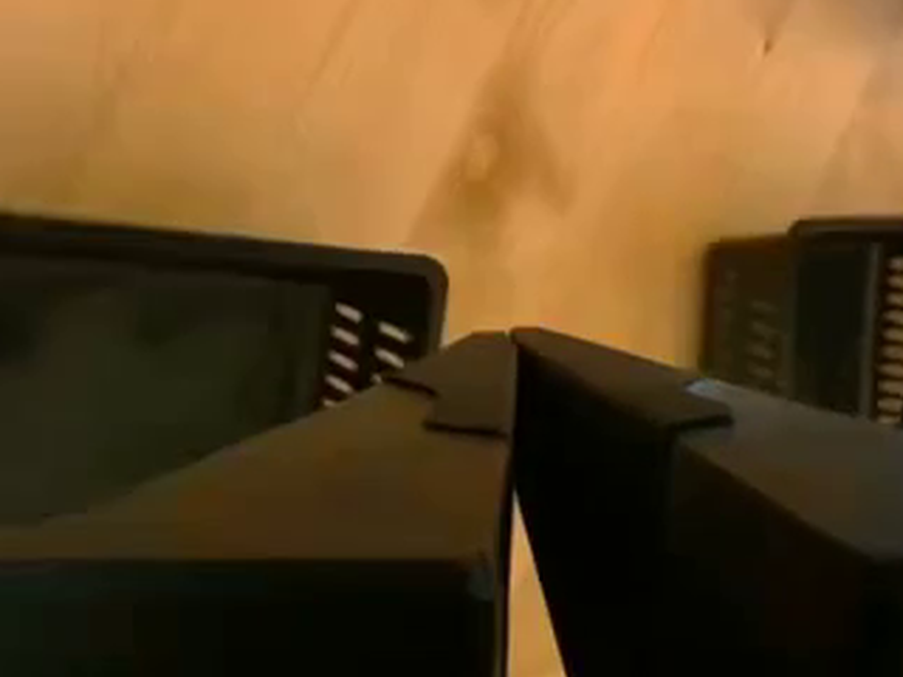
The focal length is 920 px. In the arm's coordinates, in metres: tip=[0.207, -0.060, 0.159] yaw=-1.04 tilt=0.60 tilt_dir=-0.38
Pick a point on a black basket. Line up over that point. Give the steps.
Black basket: at (38, 365)
Spot straight below the gripper: (495, 376)
Offset right in the image: about -0.035 m
Offset up in the image: about -0.019 m
Image right, in the arm's axes = (cos(yaw), sin(yaw)) = (cos(-1.04), sin(-1.04)) = (0.506, -0.862)
Image up, in the arm's axes = (-sin(yaw), cos(yaw)) = (0.862, 0.506)
Move = offset right * image right + offset up * image up = -0.035 * (0.506, -0.862) + (-0.019) * (0.862, 0.506) = (-0.034, 0.021) m
Goal = tip + move = (0.207, -0.060) + (-0.034, 0.021) = (0.173, -0.039) m
Distance to move = sqrt((-0.034)^2 + 0.021^2) = 0.040 m
Lined up already (within 0.02 m)? 0.040 >= 0.02, so no
